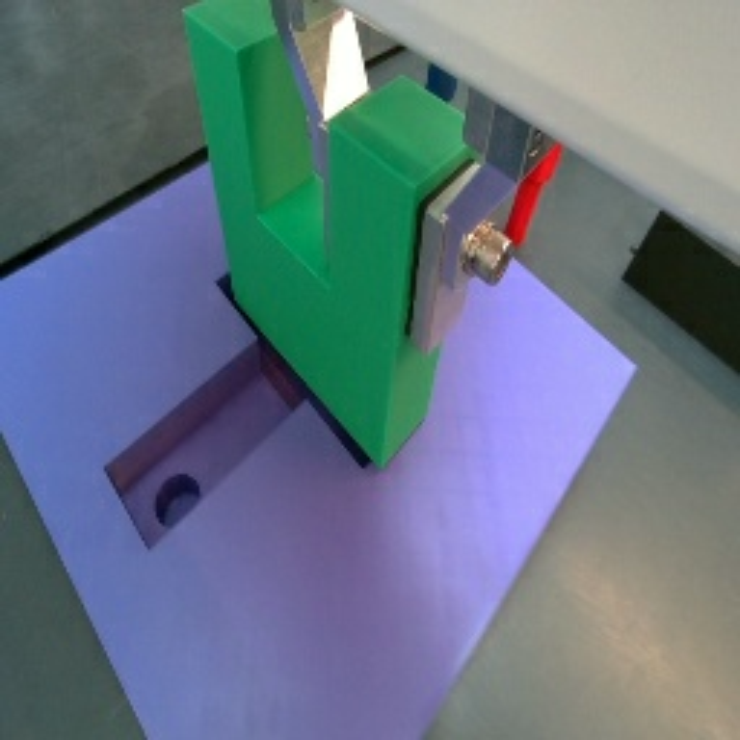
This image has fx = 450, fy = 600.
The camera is twenty-two centimetres above the table.
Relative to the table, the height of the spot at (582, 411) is five centimetres.
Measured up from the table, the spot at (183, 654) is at five centimetres.
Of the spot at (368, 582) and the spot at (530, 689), the spot at (368, 582) is higher.
